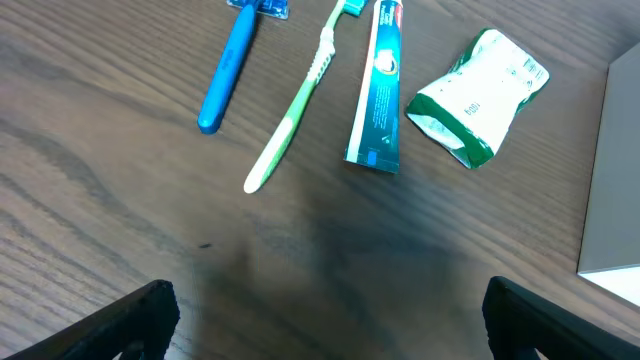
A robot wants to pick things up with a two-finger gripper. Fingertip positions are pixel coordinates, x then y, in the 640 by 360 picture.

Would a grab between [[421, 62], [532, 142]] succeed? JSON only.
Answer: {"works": true}

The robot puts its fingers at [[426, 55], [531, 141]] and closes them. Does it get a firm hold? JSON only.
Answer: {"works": true}

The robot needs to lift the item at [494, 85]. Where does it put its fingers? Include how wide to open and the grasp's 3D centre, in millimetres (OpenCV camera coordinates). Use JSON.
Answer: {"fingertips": [[429, 71], [517, 138]], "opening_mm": 72, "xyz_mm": [100, -51, 215]}

